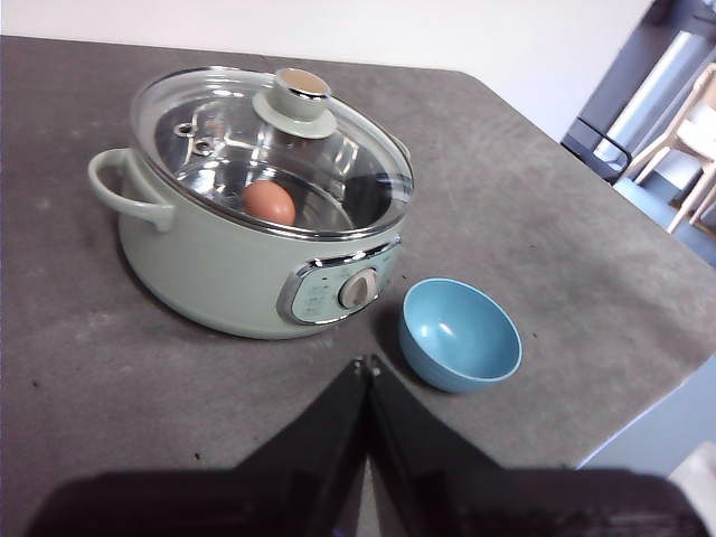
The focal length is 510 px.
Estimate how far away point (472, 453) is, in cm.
8.4
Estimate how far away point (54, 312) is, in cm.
40.0
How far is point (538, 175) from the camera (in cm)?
90.3
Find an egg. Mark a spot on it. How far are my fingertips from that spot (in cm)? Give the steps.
Where the fingertips would meet: pixel (366, 371), depth ≈ 13.3 cm
Egg: pixel (269, 204), depth ≈ 45.6 cm
Forward = object depth - fingertip depth = 45.6 - 13.3 = 32.3 cm
Right of the fingertips ≈ -8.7 cm
Down from the fingertips ≈ -8.5 cm
Straight-line distance = √(forward² + right² + down²) = √(32.3² + (-8.7)² + (-8.5)²) = 34.5 cm
